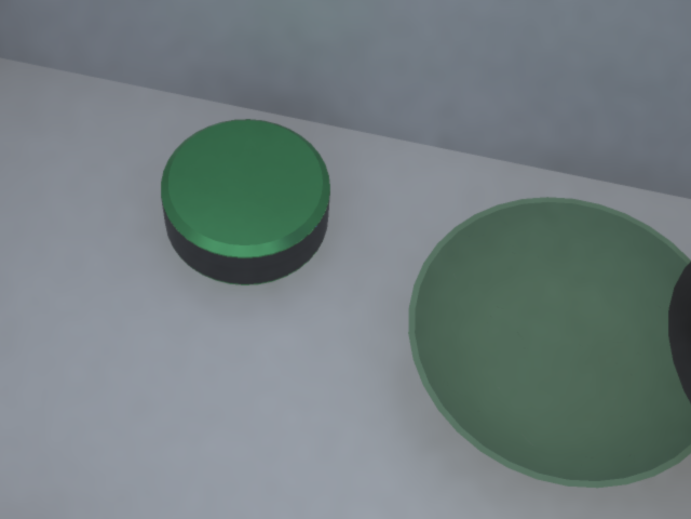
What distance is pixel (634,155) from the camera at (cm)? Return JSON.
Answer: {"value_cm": 58.5}
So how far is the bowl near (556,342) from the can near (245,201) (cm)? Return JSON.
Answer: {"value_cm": 17.0}
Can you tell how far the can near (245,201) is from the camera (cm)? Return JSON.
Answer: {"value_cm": 54.6}
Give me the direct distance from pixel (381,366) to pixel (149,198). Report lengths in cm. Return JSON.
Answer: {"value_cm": 15.5}
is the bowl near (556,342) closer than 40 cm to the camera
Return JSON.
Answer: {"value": false}
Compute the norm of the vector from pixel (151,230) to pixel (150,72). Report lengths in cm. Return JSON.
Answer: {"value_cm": 9.7}
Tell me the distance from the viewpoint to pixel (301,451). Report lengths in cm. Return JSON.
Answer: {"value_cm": 51.6}
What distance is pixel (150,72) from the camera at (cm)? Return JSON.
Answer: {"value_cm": 61.4}
